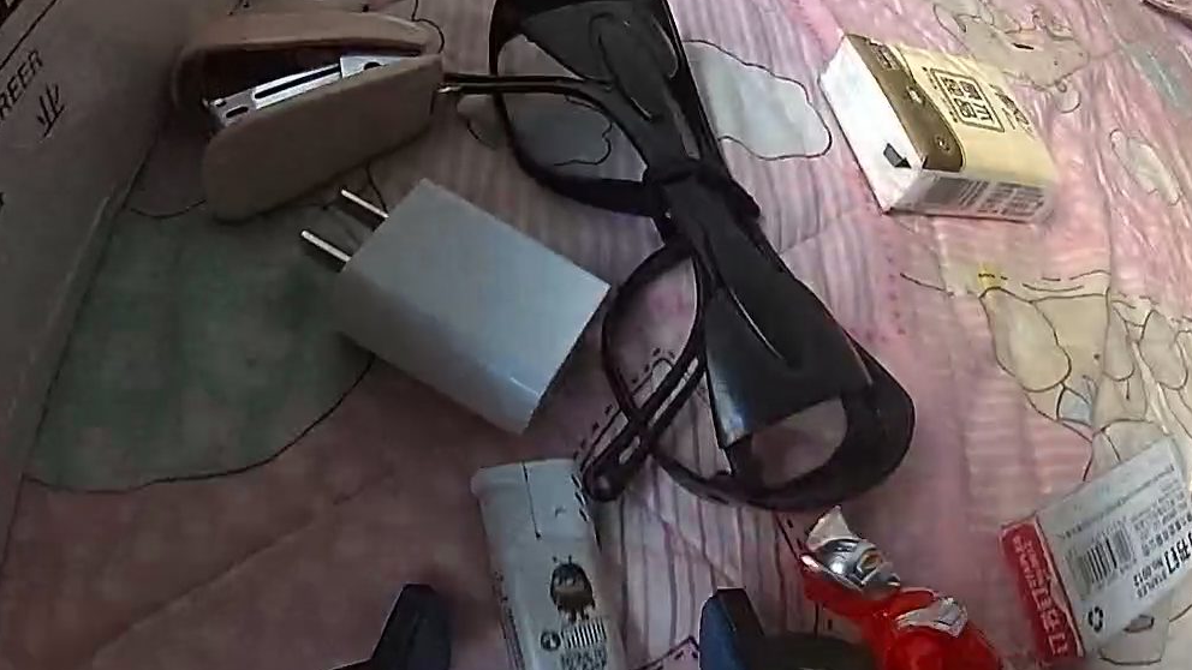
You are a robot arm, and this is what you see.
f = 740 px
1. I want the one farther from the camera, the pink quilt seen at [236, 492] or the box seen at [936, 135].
The box
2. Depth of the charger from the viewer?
About 0.126 meters
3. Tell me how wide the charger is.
About 0.042 meters
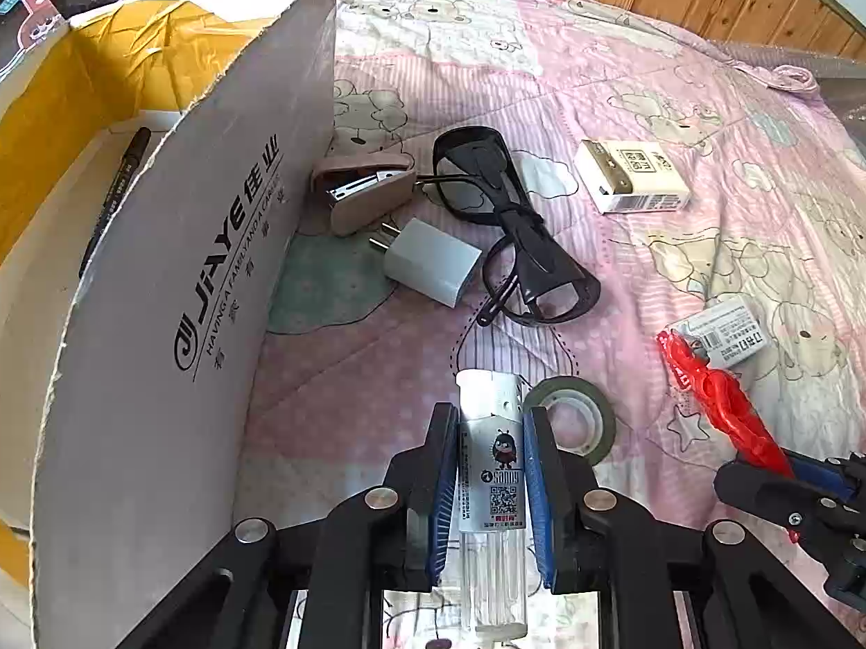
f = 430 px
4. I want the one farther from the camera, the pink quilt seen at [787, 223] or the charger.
The pink quilt
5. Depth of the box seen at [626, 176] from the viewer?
About 0.268 meters
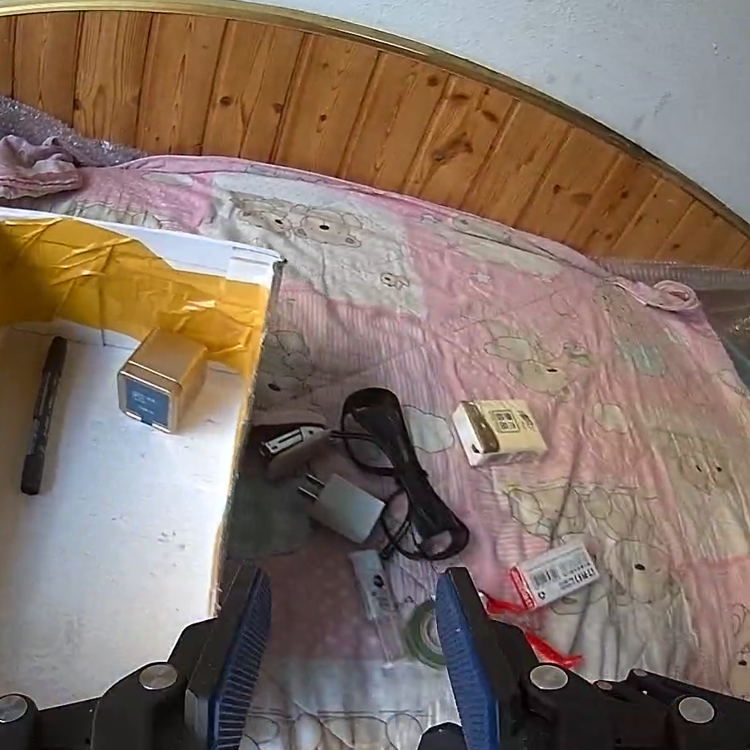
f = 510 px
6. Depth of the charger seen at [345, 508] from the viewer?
About 0.340 meters
